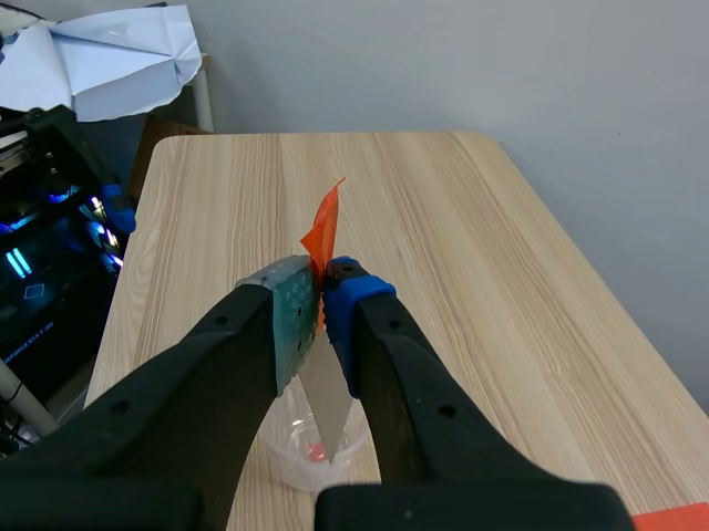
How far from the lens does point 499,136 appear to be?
779mm

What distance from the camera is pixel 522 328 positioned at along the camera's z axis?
1.617 ft

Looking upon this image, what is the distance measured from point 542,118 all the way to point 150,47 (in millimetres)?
708

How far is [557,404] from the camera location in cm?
42.9

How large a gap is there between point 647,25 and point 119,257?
1.310 m

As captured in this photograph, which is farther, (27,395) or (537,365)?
(27,395)

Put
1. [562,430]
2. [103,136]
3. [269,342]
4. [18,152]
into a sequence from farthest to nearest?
[103,136] > [562,430] > [18,152] > [269,342]

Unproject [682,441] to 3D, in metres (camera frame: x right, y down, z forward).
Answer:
(0.309, 0.172, 0.411)

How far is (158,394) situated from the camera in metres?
0.066

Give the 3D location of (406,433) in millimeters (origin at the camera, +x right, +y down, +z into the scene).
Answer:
(7, 26, 66)

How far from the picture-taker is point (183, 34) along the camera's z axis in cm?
80.3

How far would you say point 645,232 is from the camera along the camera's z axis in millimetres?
781

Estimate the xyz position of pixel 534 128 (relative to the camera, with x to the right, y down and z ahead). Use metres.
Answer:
(0.299, -0.232, 0.745)

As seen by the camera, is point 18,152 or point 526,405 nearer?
point 18,152

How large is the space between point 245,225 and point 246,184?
0.310ft

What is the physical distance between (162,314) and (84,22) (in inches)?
26.16

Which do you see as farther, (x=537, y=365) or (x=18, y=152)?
(x=537, y=365)

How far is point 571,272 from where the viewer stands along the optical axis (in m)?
0.560

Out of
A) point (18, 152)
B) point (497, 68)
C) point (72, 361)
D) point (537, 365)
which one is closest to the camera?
point (18, 152)

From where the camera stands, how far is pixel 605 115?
685 millimetres

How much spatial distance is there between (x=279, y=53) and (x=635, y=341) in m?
0.773

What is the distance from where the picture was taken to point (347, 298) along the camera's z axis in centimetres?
10.3

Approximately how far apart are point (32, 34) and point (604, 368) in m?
1.009
